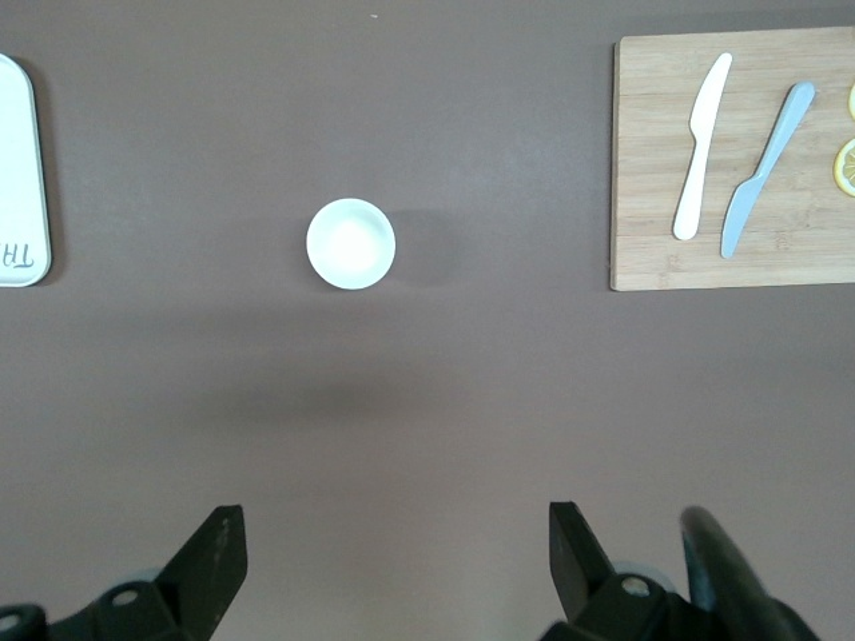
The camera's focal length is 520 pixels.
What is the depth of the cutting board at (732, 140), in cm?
48.5
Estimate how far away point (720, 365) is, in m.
0.542
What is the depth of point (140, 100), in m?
0.496
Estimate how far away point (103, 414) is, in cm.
55.0
